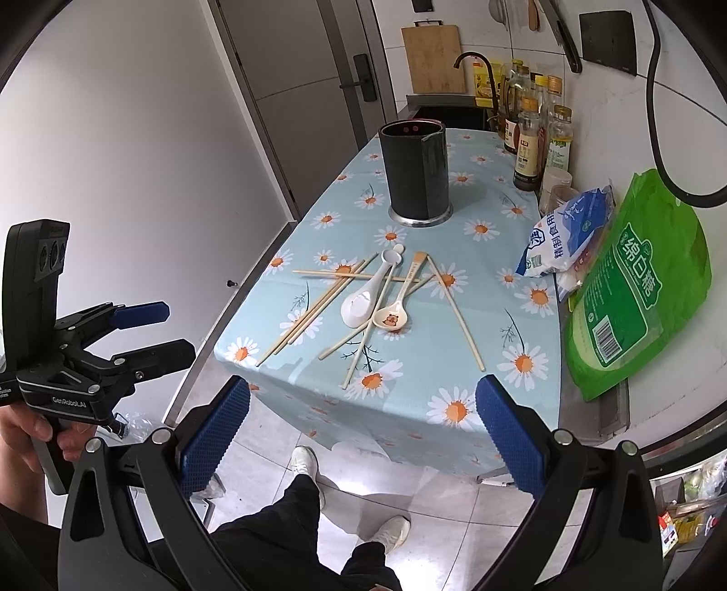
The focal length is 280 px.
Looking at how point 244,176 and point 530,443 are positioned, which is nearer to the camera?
point 530,443

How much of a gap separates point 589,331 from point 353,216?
0.438 meters

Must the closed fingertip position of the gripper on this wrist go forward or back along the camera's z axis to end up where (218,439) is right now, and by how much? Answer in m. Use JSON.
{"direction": "back", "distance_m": 0.049}

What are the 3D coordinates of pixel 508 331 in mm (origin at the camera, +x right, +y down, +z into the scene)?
(179, 37, 304)

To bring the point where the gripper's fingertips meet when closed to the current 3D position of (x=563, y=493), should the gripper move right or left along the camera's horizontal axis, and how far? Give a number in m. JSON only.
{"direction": "right", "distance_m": 0.048}

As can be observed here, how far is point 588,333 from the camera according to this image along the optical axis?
222 millimetres

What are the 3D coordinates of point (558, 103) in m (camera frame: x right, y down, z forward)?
(0.367, -0.366, 0.317)

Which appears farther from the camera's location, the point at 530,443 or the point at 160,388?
the point at 160,388

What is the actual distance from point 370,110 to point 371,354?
1.407 metres

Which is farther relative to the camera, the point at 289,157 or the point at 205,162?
the point at 289,157

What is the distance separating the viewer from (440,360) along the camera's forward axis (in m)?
0.303

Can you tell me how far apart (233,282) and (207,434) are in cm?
182.0

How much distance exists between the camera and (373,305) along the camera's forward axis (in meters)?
0.359

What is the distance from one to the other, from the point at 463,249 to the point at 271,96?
159.9 cm

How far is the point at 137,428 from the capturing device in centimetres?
88.9

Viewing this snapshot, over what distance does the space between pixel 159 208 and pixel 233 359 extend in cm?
125.3

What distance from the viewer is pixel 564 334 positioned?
27.8cm

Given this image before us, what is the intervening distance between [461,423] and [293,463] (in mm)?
1016

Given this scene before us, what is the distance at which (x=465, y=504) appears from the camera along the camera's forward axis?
803 millimetres

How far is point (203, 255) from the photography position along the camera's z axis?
1444mm

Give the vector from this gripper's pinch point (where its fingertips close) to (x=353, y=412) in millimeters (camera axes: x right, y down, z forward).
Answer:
(-10, 100, 196)

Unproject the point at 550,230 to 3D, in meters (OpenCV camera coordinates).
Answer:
(0.276, -0.102, 0.327)

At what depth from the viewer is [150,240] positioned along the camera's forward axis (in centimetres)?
109.0

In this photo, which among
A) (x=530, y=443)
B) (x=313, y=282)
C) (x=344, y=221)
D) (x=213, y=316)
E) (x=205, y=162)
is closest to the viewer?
(x=530, y=443)

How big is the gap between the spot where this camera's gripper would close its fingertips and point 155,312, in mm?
200

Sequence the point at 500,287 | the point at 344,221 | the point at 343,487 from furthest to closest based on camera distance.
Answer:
1. the point at 343,487
2. the point at 344,221
3. the point at 500,287

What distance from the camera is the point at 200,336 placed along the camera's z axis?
4.921 ft
